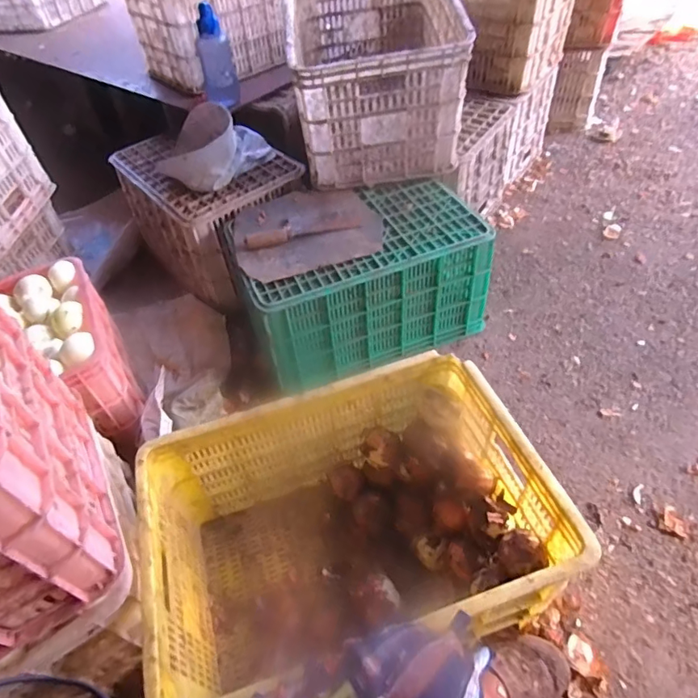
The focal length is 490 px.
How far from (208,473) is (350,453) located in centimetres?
25.4

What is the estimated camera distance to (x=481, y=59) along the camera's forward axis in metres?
1.34

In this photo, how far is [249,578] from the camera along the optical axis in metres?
0.83

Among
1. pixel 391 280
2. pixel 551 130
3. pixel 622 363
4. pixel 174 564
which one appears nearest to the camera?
pixel 174 564

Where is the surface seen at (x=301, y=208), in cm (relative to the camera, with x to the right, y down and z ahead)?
(-11.1, -32.4, 110.1)

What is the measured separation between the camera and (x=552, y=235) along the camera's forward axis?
4.730ft

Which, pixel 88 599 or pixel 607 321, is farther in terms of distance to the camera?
pixel 607 321

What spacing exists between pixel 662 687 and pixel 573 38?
1744 mm

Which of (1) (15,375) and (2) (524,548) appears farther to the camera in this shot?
(2) (524,548)

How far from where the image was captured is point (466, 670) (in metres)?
0.36

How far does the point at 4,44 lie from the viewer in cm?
186.4

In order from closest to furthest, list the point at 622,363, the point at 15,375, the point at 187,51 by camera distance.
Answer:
1. the point at 15,375
2. the point at 622,363
3. the point at 187,51

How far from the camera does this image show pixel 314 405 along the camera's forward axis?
76.0 centimetres

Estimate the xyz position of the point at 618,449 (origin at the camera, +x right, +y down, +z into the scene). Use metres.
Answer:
(0.521, 0.194, 0.989)

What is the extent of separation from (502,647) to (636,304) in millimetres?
888

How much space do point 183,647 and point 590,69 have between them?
6.671 ft

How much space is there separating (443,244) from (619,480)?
0.55m

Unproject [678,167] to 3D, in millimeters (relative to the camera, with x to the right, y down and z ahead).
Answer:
(1081, -602, 1652)

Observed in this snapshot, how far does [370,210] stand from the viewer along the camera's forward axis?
1083mm

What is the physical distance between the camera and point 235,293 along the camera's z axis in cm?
118.0

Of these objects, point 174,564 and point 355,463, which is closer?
point 174,564

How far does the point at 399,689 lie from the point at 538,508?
0.41 meters

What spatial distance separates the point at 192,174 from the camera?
1091 millimetres
